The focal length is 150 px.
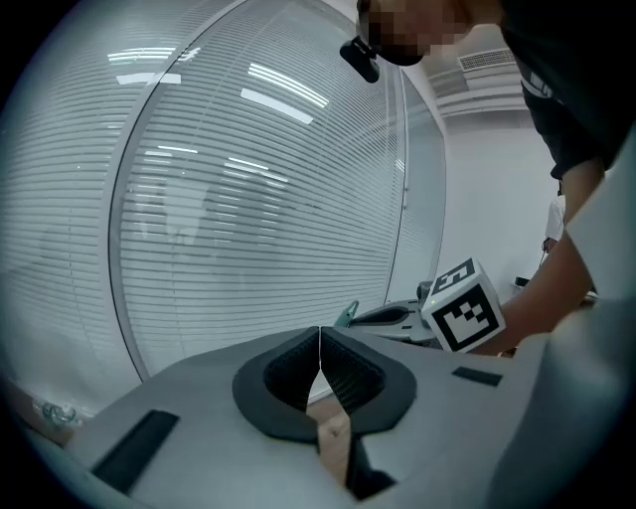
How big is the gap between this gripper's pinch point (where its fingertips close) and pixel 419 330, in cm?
11.7

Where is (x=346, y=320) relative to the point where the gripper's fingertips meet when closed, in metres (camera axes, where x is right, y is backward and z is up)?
(0.036, -0.118, -0.055)

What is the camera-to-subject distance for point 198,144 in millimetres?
275

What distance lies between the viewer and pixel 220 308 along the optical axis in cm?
38.3

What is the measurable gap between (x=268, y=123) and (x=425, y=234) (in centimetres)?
132.9

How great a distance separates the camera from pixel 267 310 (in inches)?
18.37

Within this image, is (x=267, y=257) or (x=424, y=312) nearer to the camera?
(x=424, y=312)

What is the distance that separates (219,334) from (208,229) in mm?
321

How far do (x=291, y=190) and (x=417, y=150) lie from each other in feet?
3.646

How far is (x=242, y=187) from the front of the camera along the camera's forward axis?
0.370 m

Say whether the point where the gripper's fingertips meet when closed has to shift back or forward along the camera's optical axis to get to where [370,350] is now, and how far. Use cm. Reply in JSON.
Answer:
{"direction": "back", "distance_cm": 4.3}

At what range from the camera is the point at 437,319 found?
11.3 centimetres

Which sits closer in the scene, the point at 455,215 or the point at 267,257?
the point at 267,257

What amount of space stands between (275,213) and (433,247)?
1581mm

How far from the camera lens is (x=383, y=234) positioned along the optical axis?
746 mm

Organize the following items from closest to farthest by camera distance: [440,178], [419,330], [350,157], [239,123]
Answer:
[419,330]
[239,123]
[350,157]
[440,178]

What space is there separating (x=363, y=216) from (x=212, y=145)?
60.3cm

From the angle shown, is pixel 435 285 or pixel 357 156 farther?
pixel 357 156

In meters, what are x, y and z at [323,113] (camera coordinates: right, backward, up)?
(0.018, -0.445, 0.530)

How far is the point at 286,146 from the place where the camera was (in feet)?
1.337

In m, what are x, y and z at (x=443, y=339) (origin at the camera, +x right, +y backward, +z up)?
(0.120, -0.108, -0.083)

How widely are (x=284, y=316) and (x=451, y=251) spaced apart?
1.989 meters

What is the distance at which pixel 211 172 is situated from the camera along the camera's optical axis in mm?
316

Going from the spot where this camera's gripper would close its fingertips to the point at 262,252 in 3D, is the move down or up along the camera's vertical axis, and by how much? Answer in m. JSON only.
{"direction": "up", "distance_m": 0.058}

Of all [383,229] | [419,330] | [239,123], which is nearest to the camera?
[419,330]

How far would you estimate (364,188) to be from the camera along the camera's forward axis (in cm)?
61.9

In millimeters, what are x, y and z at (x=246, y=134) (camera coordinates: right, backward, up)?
(-204, -336, 339)
